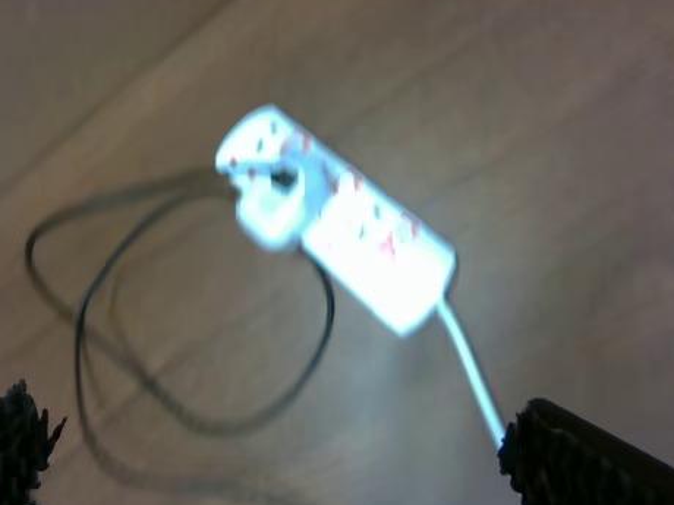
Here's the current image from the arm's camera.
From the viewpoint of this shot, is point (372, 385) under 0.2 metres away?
no
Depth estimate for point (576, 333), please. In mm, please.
Approximately 326 millimetres.
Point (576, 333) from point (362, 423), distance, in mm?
I get 157 millimetres.
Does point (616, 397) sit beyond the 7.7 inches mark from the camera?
yes
